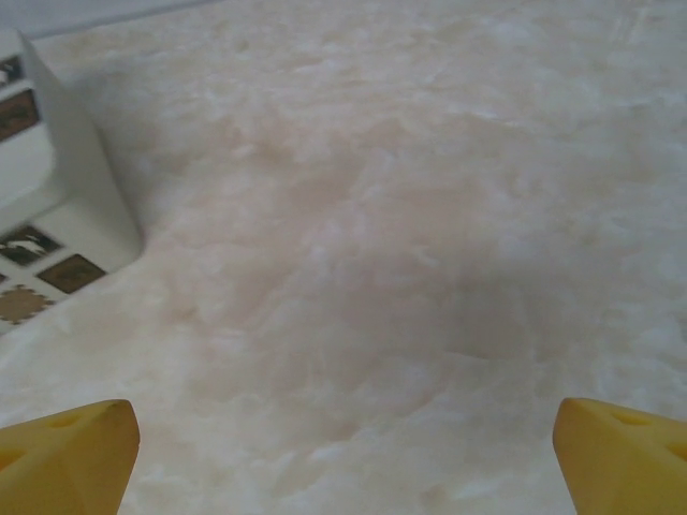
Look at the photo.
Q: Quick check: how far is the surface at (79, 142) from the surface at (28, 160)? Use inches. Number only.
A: 2.5
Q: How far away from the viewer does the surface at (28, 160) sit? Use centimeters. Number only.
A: 21.7
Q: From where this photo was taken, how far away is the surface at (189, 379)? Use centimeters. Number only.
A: 23.5
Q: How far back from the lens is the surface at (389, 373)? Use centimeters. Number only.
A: 21.8
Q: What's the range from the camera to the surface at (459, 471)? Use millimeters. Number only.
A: 192
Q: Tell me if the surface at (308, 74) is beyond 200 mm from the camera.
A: Yep.
